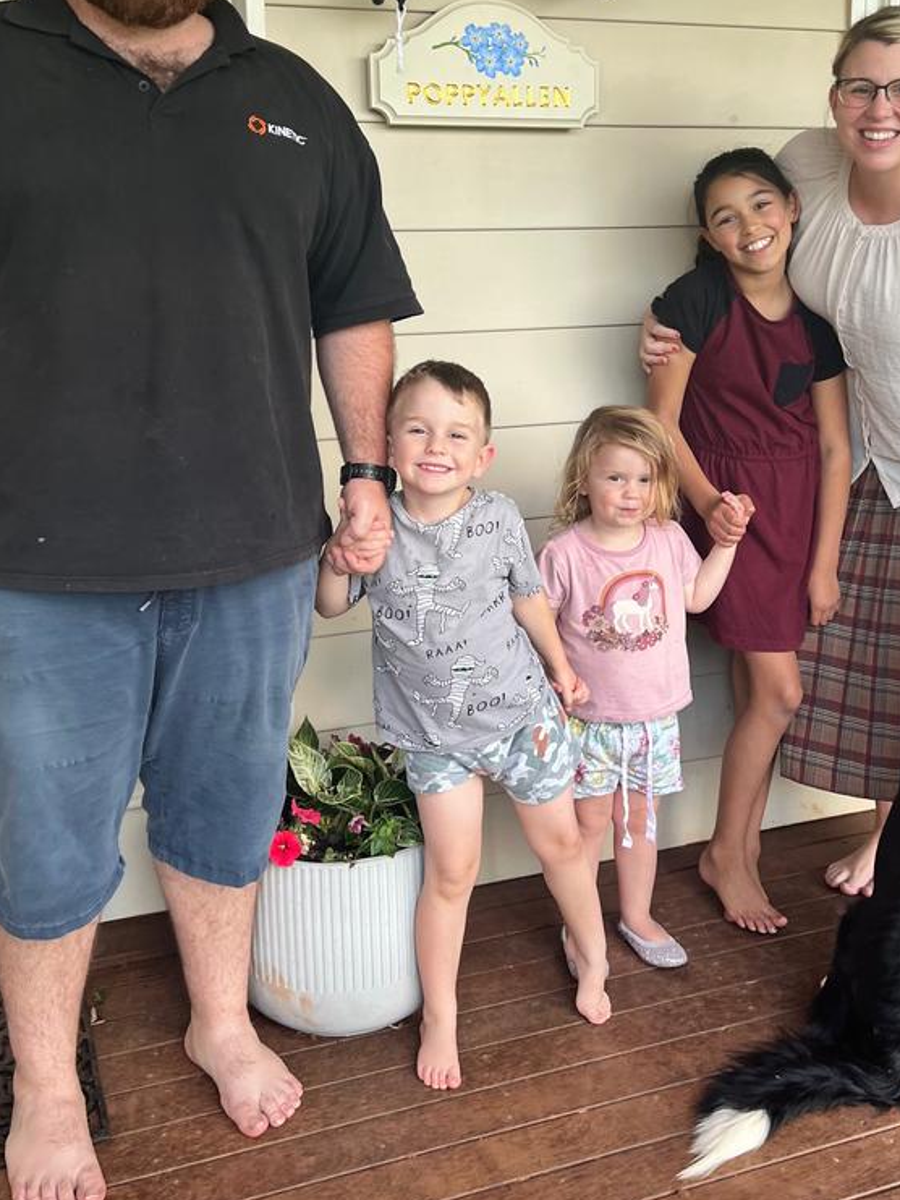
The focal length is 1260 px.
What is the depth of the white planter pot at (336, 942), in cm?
204.9
